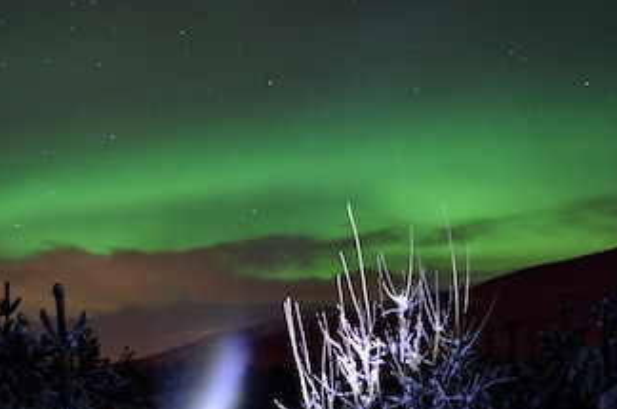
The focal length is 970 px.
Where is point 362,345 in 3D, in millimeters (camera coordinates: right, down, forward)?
(812, 2133, 14822)

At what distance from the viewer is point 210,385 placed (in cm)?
5844

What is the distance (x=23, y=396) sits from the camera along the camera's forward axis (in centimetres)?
1932

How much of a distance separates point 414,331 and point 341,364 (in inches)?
60.9

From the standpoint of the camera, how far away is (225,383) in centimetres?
6373

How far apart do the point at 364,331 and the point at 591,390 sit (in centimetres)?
1512

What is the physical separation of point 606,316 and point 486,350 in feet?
33.0

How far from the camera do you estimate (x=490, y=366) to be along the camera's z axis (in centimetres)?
3513

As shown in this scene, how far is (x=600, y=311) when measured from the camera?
26974 mm

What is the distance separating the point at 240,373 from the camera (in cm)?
7294

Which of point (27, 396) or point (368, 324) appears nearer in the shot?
point (368, 324)

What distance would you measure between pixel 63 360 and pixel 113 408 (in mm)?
15214

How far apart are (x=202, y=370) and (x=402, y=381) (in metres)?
54.1

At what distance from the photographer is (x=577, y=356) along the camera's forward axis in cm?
2893

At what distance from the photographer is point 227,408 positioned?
55.7 metres

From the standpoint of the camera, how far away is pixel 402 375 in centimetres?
1428

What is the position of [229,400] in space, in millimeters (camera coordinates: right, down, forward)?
(-4696, 11590, 57537)

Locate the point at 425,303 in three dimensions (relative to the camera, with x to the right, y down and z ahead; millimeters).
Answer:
(1737, 1475, 14625)

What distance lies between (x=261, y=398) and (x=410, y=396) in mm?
62218
